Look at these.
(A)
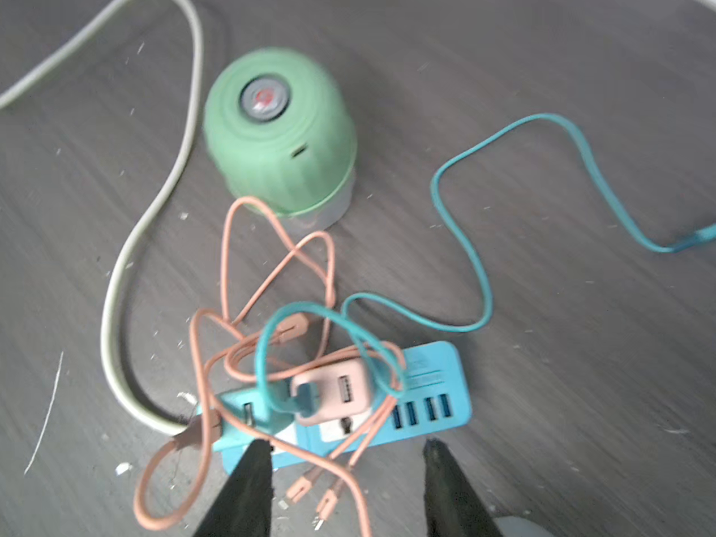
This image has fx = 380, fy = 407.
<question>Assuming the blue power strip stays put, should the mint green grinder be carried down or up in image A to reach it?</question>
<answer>down</answer>
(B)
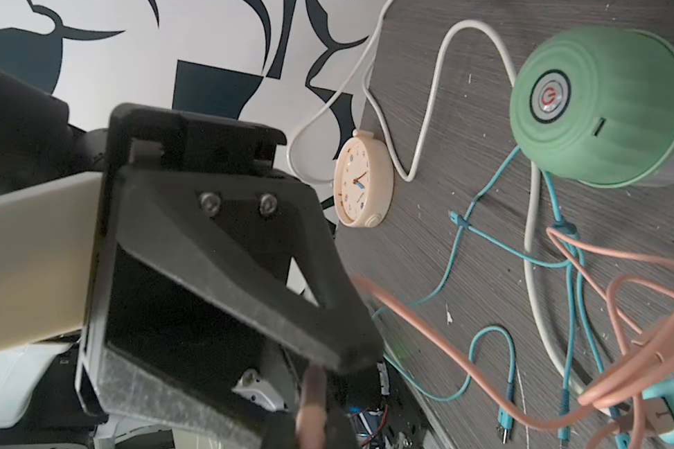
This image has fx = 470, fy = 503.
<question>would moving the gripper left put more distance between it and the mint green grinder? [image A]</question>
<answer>no</answer>
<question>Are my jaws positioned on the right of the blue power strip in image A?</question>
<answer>no</answer>
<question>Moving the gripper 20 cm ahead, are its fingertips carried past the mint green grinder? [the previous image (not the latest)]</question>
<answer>yes</answer>
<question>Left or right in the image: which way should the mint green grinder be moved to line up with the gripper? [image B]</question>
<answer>left</answer>
